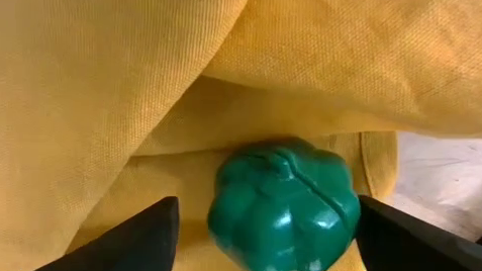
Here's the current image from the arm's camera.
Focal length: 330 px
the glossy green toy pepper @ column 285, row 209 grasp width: 4.3 cm
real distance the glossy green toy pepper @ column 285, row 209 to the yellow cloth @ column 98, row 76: 5.8 cm
